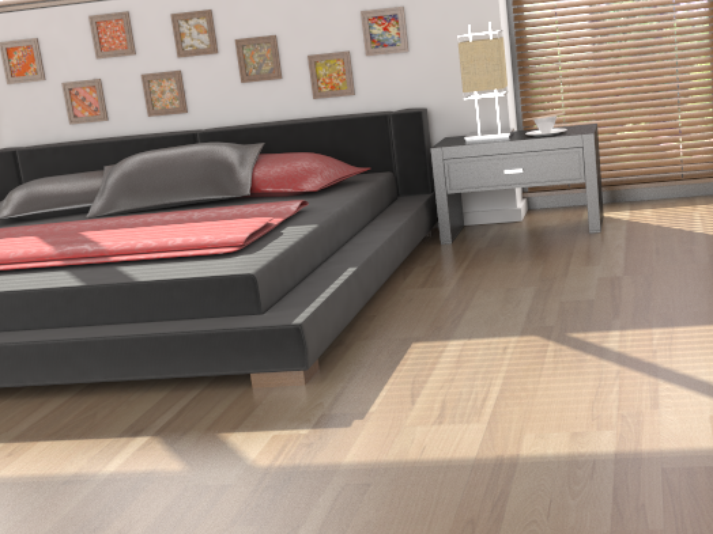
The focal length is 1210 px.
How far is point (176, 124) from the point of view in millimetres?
5950

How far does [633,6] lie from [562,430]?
330 cm

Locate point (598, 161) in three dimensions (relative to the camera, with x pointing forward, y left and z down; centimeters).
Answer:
(529, -106, -46)

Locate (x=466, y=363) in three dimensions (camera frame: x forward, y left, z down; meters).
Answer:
(3.47, -0.32, 0.28)

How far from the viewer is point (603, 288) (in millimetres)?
4158

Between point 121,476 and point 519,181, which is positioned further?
point 519,181

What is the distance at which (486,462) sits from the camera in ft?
8.80

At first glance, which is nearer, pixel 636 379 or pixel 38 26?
pixel 636 379

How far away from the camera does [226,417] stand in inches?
128

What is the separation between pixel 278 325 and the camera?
3421mm

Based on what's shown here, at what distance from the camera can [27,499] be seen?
9.29ft

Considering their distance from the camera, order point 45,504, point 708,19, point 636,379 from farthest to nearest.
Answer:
point 708,19, point 636,379, point 45,504

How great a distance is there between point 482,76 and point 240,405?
2.43 meters

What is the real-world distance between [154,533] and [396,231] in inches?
93.5

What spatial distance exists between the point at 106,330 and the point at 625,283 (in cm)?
178

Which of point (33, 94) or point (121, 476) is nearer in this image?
point (121, 476)

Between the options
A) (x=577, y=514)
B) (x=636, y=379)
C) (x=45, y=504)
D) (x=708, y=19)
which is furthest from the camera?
(x=708, y=19)

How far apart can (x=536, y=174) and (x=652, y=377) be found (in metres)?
2.15

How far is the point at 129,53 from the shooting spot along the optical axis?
591 centimetres

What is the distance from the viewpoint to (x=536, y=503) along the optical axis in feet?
7.95

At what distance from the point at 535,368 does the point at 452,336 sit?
0.50 m

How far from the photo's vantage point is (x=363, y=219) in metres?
4.90

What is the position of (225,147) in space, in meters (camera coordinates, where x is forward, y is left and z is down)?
(5.26, 0.56, -0.51)
